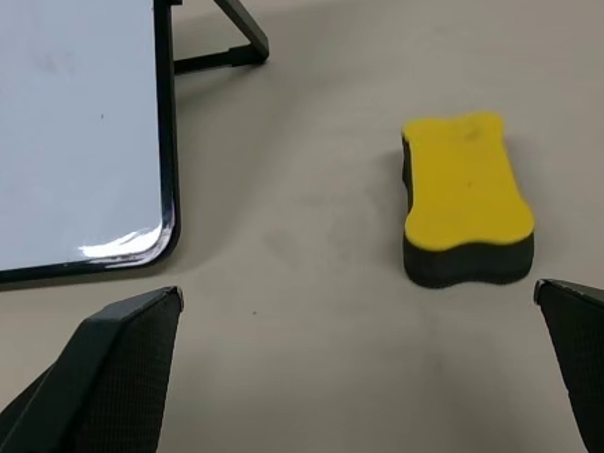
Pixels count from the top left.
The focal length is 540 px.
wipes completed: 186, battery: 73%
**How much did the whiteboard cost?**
I can't tell the whiteboard's price from the photo.

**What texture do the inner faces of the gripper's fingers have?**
Fine ridges or a grid

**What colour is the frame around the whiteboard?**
The frame around the whiteboard is black.

**Measure the width of the eraser at (467, 199) from the image. (Unit: cm) Roughly is fine. Just the number.**
3

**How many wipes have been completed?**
186 wipes

